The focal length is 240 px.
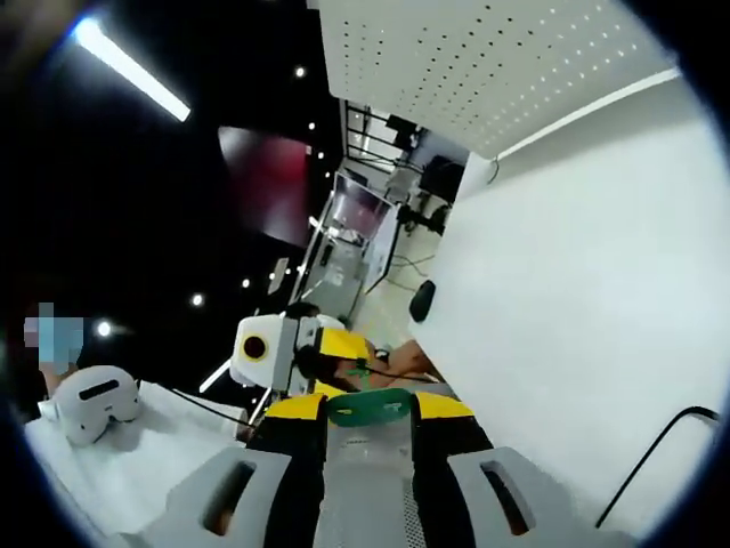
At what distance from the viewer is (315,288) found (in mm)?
5530

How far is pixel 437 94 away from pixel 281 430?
0.442 metres

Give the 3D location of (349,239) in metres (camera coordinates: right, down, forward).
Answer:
(-0.465, -1.035, 5.659)

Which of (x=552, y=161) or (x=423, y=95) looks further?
(x=423, y=95)

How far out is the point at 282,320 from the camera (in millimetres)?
233

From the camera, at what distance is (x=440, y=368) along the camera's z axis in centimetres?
37.2

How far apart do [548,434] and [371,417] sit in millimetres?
163

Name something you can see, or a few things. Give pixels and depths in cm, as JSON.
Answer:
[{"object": "flat green plate", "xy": [367, 405], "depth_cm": 11.1}, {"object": "white bench", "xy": [570, 297], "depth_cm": 17.0}]

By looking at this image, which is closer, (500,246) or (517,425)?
(517,425)

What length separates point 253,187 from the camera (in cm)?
78.2

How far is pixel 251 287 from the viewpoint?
419.9cm

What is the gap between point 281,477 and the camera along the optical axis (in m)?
0.044

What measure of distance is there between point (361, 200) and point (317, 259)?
4985 mm

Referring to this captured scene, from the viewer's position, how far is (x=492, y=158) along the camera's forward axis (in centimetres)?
40.8

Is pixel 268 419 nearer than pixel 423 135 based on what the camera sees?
Yes

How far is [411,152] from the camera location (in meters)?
2.453

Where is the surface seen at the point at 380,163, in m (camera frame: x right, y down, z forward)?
(0.284, -3.006, 5.572)

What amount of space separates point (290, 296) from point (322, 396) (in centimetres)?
586.6
